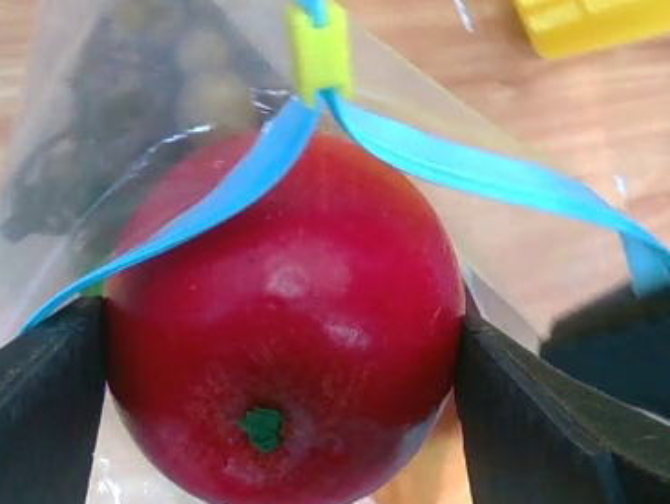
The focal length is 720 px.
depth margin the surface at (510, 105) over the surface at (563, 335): 0.24 metres
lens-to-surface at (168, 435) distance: 0.13 metres
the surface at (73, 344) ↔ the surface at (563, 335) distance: 0.11 metres
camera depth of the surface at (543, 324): 0.42 metres
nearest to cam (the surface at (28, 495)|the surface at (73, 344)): the surface at (28, 495)
